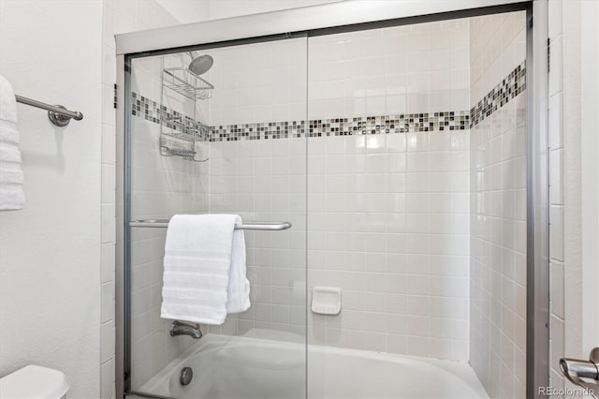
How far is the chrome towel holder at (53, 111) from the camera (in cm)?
104.7
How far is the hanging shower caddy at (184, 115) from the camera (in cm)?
127.8
